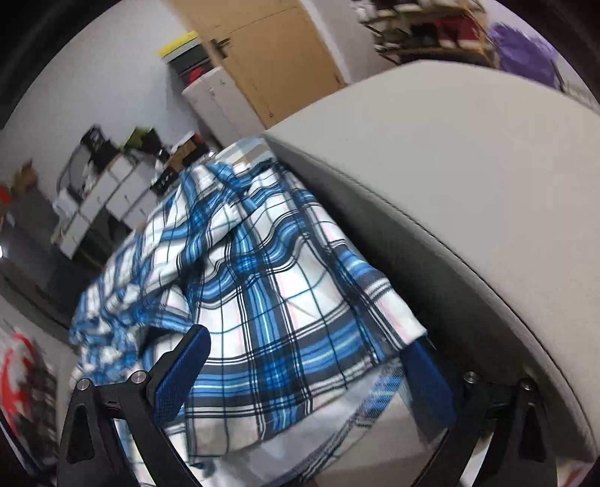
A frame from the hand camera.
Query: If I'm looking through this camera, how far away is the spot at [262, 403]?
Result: About 114 mm.
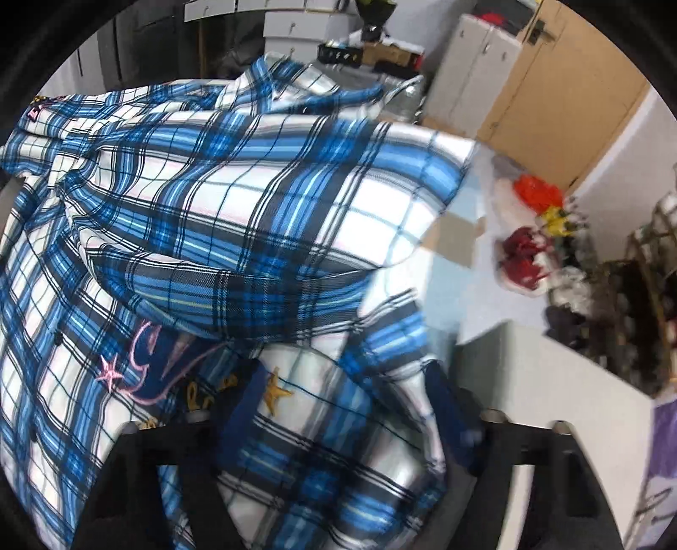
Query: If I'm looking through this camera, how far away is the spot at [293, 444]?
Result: About 106 mm.
